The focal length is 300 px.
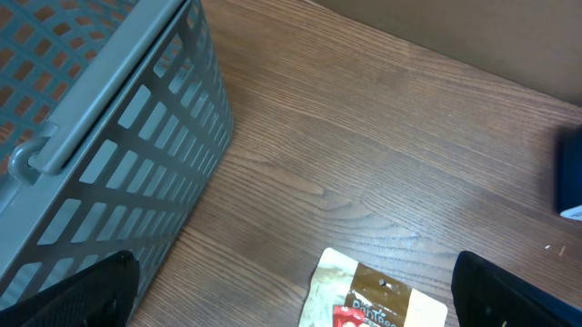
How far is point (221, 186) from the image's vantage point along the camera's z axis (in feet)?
1.30

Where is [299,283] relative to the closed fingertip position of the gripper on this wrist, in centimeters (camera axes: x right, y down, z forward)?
(1.1, 11.3, 26.6)

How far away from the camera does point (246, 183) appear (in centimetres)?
39.6

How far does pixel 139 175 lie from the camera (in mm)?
225

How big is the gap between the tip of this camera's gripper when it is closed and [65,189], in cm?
12.8

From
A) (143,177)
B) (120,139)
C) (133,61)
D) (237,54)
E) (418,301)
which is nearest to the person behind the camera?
(133,61)

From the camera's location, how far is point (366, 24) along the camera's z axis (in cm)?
45.1

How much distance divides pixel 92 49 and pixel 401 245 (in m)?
0.47

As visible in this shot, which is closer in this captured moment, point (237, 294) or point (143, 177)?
point (143, 177)

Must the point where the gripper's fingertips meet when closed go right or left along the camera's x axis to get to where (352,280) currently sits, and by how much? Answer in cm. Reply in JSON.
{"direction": "right", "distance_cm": 7.3}

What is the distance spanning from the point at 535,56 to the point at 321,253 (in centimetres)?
36.7

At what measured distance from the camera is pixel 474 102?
410mm

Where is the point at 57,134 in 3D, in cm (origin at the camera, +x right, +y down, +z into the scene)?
(-11.5, -1.4, 14.3)

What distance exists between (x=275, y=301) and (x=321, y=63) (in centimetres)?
33.3

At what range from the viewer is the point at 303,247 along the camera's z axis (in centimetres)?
37.2

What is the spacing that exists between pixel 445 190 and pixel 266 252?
24.3 centimetres

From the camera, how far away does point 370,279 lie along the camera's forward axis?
1.159 feet

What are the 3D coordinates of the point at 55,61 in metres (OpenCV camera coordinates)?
(-0.278, -0.121, 0.344)

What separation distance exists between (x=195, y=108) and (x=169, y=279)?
0.755 ft

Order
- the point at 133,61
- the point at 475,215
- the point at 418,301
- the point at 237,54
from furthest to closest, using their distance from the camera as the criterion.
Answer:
1. the point at 237,54
2. the point at 475,215
3. the point at 418,301
4. the point at 133,61

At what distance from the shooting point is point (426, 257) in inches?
14.22

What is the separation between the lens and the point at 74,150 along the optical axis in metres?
0.15

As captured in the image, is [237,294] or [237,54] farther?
[237,54]

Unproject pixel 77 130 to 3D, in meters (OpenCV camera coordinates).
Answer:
(-0.106, -0.017, 0.144)

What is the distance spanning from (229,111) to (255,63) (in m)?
0.12

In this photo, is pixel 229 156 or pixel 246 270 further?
pixel 229 156

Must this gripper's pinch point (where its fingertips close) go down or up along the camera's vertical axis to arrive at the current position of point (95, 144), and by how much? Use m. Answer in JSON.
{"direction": "up", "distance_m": 0.044}
